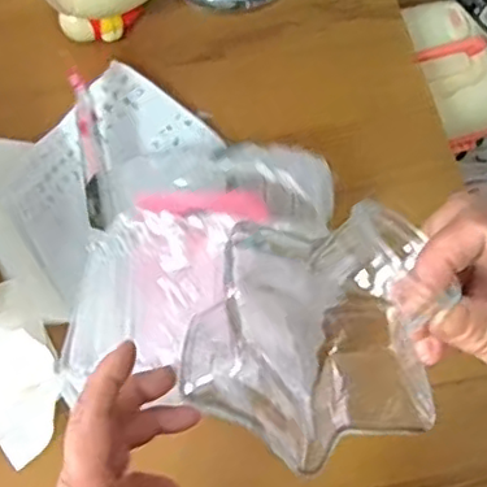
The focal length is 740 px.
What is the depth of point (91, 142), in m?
0.561
